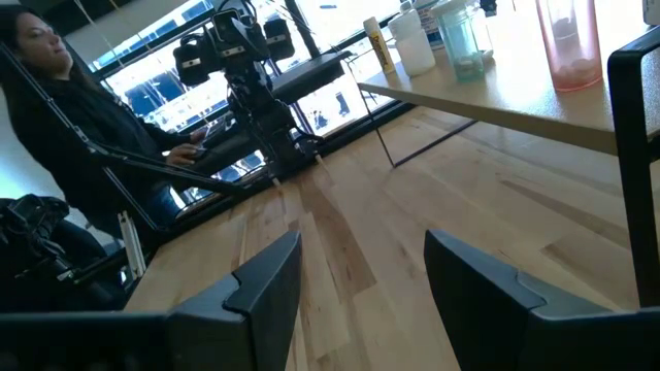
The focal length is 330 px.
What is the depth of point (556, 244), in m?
0.280
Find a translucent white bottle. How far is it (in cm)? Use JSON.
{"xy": [414, 46], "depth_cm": 34.3}
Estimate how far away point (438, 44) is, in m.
0.418
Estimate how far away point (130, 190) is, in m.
0.706
